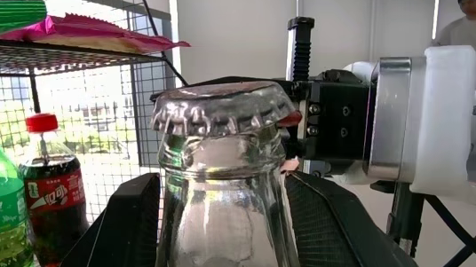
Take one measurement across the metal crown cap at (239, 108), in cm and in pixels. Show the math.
True span ≈ 3.4 cm
Endpoints: (153, 115), (292, 104)
Span in the image = √((292 - 153)² + (115 - 104)²) = 139 px
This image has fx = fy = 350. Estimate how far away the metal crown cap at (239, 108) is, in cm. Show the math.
Depth = focal length · true span / span in the image = 350 · 3.4 / 139 = 8.6 cm
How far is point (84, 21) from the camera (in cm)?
20.0
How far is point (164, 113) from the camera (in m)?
0.086
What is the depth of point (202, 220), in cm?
8.4
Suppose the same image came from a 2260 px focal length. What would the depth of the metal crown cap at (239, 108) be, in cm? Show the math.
Depth = focal length · true span / span in the image = 2260 · 3.4 / 139 = 55.3 cm
